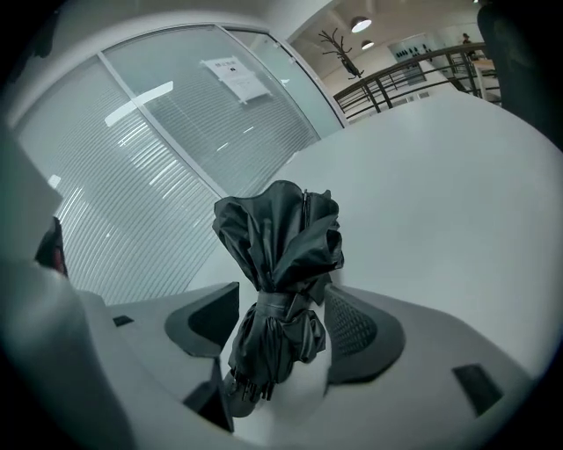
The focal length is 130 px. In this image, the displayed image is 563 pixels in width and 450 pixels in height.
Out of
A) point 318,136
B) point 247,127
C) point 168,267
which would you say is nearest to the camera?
point 168,267

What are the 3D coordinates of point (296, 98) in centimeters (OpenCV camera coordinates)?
(11.8, -111.2, 93.6)

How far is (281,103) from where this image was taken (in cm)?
82.1

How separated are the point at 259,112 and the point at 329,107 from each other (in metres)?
1.220

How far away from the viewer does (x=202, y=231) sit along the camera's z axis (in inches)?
21.64

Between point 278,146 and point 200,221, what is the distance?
659 mm

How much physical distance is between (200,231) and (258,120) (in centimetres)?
73.4

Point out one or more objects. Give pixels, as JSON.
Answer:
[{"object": "umbrella", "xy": [280, 255]}]

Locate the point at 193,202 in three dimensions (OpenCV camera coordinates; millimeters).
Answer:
(-402, -88, 526)

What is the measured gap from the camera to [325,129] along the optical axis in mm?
1201

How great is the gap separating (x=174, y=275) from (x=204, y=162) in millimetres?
532

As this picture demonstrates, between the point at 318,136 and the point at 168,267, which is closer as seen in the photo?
the point at 168,267

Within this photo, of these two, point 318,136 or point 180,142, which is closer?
point 180,142

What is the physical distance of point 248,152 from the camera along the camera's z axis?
678mm

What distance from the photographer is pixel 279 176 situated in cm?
67.8

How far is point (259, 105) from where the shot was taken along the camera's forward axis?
712 mm

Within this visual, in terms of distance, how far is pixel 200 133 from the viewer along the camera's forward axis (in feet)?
1.688

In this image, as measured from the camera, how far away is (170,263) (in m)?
0.455
